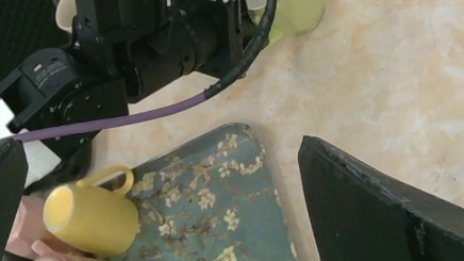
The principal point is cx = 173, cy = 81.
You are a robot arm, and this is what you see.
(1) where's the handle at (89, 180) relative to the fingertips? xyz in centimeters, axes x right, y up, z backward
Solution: (-9.9, -10.1, -41.8)
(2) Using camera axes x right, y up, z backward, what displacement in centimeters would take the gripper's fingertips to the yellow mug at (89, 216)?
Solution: (-9.5, -13.9, -39.6)
